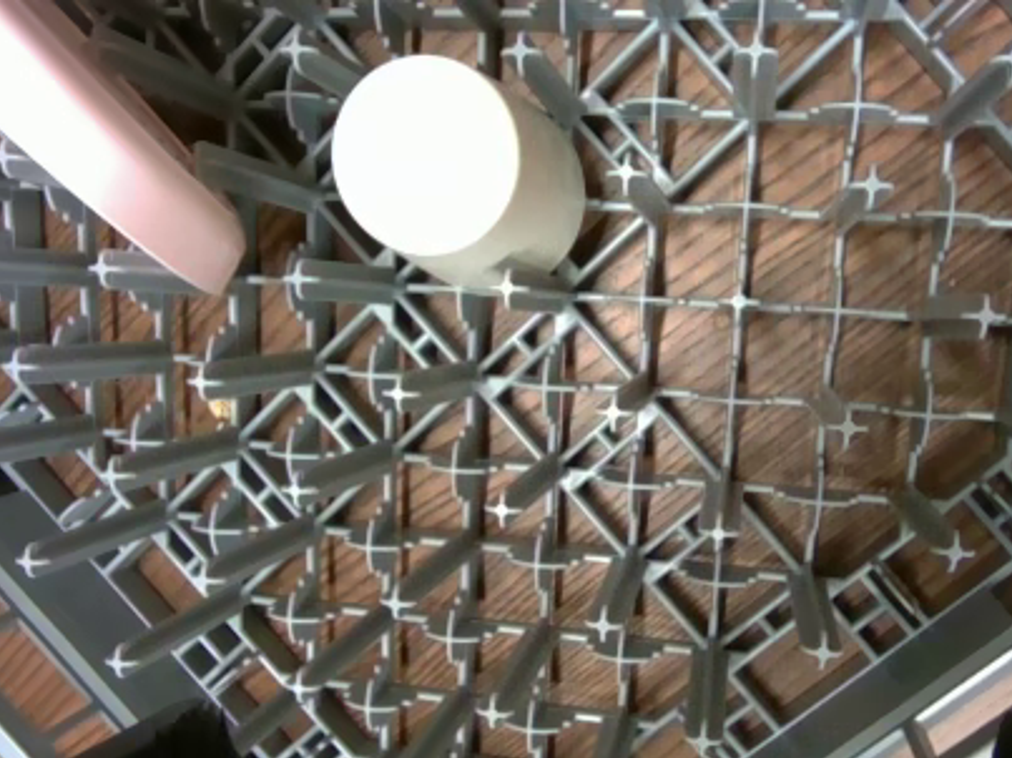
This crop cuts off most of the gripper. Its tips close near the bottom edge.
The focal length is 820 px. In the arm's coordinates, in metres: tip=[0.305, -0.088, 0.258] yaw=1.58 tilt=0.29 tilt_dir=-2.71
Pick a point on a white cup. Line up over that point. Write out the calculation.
White cup: pixel (458, 176)
Where the gripper would land: (688, 436)
Gap right in the image: about -0.066 m
Gap up in the image: about 0.090 m
Image right, in the arm's axes = (cos(yaw), sin(yaw)) = (cos(1.58), sin(1.58)) = (-0.009, 1.000)
Image up, in the arm's axes = (-sin(yaw), cos(yaw)) = (-1.000, -0.009)
Move = gap right * image right + gap up * image up = -0.066 * (-0.009, 1.000) + 0.090 * (-1.000, -0.009) = (-0.089, -0.067) m
Goal = tip + move = (0.305, -0.088) + (-0.089, -0.067) = (0.216, -0.155) m
Length of the move = sqrt((-0.089)^2 + (-0.067)^2) = 0.111 m
Lined up before the move (within 0.02 m)? 0.111 >= 0.02, so no
